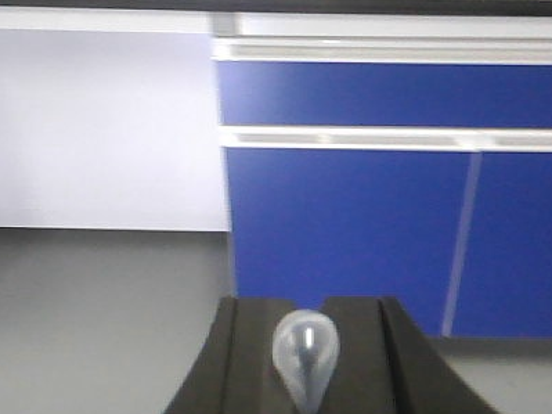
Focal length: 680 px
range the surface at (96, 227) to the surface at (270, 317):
155.2 cm
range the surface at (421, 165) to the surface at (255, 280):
36.1 cm
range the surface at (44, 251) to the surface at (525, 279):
103.3 cm
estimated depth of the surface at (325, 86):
95.9 cm
